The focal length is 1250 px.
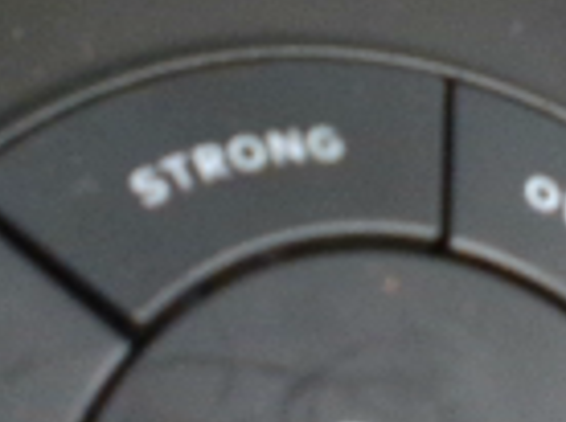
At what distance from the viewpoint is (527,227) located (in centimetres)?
7.8

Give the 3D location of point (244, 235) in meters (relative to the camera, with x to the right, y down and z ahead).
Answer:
(-0.002, 0.001, 0.072)

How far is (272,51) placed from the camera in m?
0.081

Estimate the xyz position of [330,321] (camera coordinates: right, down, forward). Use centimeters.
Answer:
(0.3, 0.6, 7.1)

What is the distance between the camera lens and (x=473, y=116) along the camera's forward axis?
82 millimetres

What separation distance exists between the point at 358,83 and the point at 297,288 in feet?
0.052

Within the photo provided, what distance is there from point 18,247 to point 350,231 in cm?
1.9

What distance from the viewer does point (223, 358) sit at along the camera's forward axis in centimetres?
6.9

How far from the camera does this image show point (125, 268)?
0.228ft

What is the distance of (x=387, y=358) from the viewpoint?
7.1cm

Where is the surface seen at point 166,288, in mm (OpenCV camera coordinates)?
(-6, 4, 70)

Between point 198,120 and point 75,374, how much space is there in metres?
0.018

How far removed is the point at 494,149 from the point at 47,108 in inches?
1.12

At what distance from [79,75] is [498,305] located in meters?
0.029

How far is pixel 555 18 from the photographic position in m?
0.090

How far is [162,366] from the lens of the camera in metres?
0.067

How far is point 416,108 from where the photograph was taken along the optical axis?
81 millimetres
